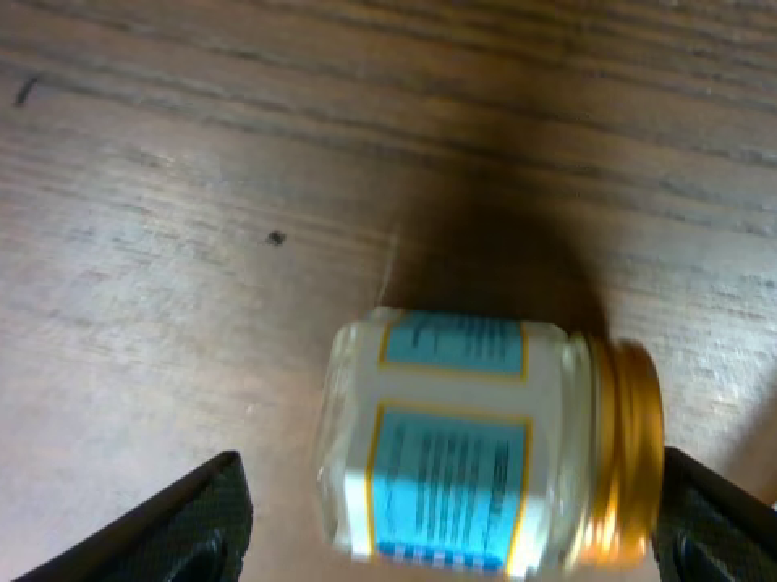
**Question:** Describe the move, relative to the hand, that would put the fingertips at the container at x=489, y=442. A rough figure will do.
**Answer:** Right 1 cm, up 2 cm, back 1 cm

